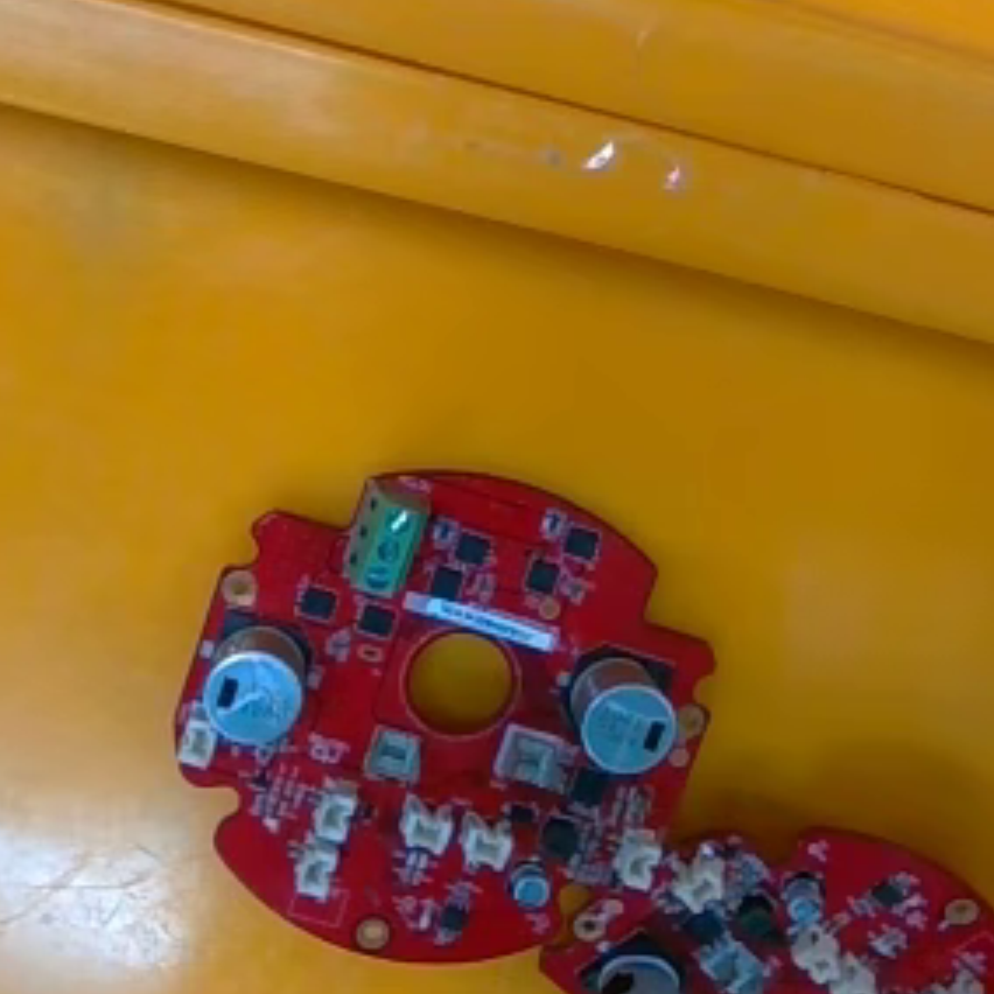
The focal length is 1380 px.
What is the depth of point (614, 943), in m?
0.262
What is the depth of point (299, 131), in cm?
16.0
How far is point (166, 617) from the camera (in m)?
0.248
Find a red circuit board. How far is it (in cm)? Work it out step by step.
Location: (554, 596)
Endpoints: (200, 634), (677, 799)
Apparent size = sqrt((677 - 200)^2 + (799 - 634)^2) = 505 px
True size: about 9.1 cm
Distance = focal length * true size / apparent size = 1380 * 9.1 / 505 = 24.9 cm
